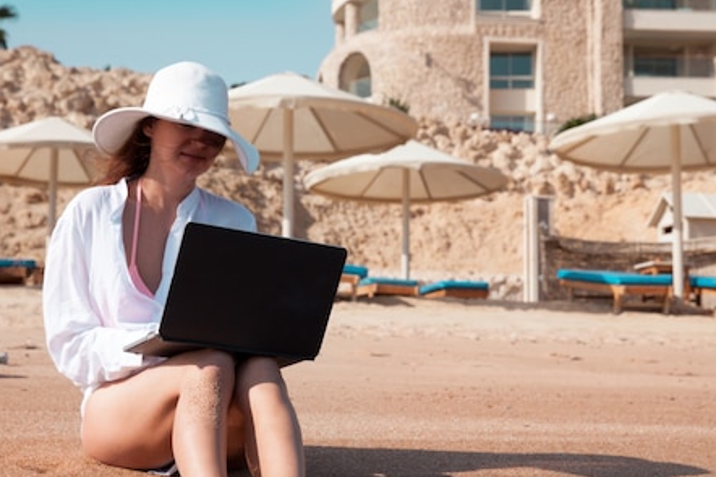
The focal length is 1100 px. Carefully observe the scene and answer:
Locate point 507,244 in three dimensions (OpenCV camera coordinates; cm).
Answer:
(328, 12, 2388)

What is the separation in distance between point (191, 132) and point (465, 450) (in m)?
1.58

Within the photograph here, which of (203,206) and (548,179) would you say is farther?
(548,179)

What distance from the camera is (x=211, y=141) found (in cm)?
294

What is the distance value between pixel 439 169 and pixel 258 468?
13.7 meters

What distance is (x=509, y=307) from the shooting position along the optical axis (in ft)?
40.1

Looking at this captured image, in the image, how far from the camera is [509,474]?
3379mm

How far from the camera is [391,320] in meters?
10.2

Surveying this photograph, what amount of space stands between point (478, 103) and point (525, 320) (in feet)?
92.0

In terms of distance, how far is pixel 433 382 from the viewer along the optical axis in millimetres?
5967

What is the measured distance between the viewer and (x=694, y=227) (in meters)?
18.2

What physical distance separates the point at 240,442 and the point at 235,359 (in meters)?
0.30

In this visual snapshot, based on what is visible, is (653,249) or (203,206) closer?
(203,206)

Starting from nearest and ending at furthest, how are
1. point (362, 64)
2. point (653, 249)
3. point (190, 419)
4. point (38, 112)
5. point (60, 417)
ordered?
1. point (190, 419)
2. point (60, 417)
3. point (653, 249)
4. point (38, 112)
5. point (362, 64)

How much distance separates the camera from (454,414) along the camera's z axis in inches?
185

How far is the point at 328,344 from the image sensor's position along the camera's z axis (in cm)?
815

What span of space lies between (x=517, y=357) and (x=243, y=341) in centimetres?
527

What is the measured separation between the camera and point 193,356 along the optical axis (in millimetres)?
2681

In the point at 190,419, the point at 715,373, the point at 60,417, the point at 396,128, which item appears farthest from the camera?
the point at 396,128

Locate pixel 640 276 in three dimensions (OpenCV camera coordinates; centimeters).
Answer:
(341, 46, 1311)

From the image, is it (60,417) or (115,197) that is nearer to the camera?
(115,197)

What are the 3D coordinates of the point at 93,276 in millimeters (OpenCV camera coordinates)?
(-684, 99, 2857)

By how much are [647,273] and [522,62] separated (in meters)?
25.2
